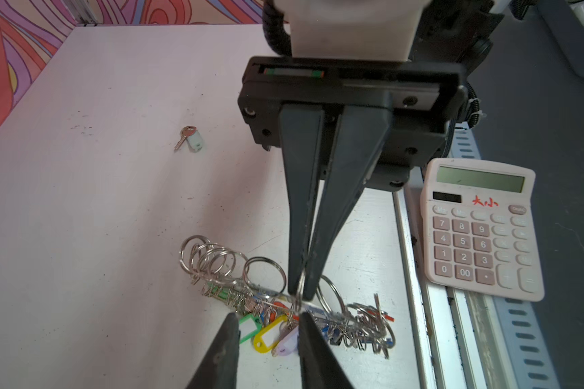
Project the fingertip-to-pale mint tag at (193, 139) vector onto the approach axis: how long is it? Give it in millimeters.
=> 322 mm
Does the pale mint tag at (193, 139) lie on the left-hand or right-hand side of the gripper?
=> left
